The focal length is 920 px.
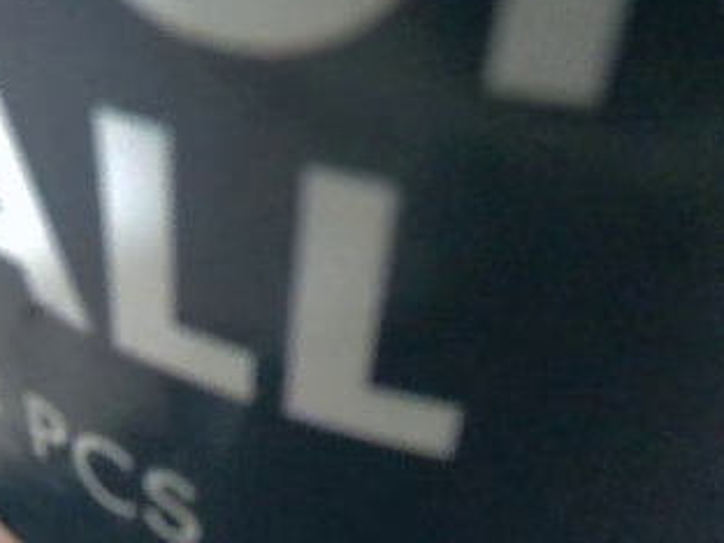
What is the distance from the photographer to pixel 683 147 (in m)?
0.049

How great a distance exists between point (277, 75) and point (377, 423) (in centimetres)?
2.2

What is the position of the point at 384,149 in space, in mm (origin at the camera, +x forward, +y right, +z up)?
(50, 1, 7)

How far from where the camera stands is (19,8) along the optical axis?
50mm

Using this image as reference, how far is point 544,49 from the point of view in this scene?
1.85 inches

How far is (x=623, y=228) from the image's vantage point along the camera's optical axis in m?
0.050

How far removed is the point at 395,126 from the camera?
49 mm

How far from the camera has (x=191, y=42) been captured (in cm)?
4.8

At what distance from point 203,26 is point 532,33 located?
0.017 meters

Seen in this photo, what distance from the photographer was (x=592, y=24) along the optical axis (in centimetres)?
4.7

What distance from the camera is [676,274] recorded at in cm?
5.1

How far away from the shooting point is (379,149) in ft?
0.163

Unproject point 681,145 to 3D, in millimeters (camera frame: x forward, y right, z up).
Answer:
(49, 16, 7)

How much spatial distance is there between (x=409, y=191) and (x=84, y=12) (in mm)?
21

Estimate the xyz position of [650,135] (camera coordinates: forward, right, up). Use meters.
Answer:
(0.048, 0.015, 0.007)
